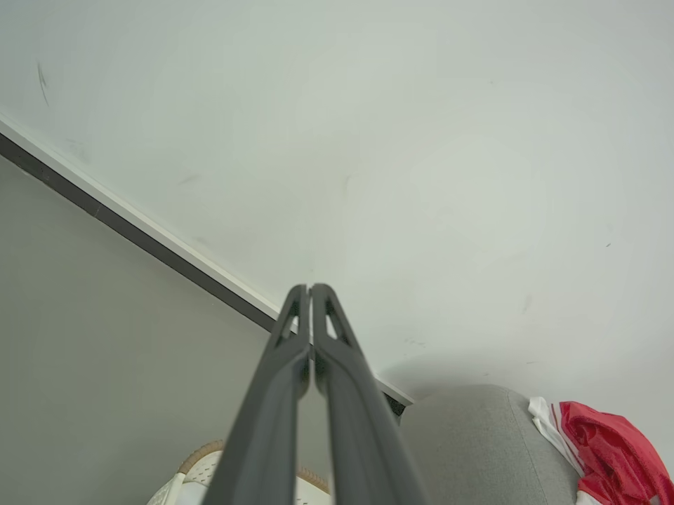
The spot at (x=43, y=469) further away than the spot at (x=133, y=162)? (Y/N)
N.
How far is the spot at (x=611, y=335) from me, looking through this camera? In centimeters, please. Tell me briefly.
Roughly 72 cm from the viewpoint.
By how much does the camera's distance to the spot at (x=580, y=454) exceed its distance to the spot at (x=55, y=450)? In centimeters, please. Tell me briefly.
That's about 18 cm.
